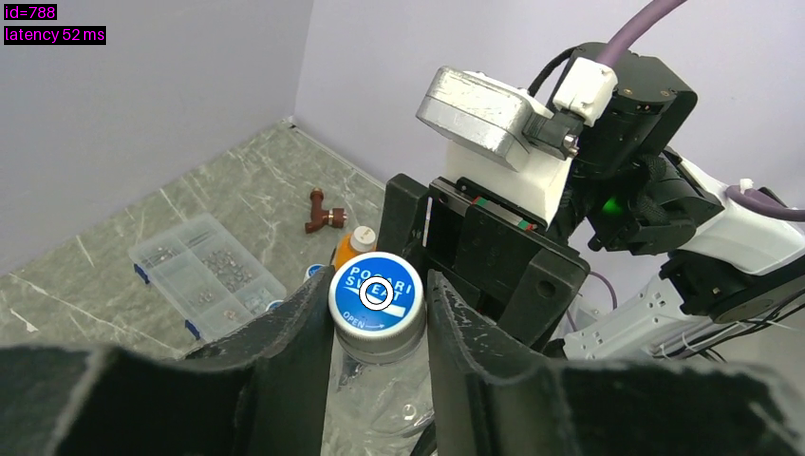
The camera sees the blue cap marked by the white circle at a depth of 12.4 centimetres.
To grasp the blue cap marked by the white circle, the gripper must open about 2.8 centimetres.
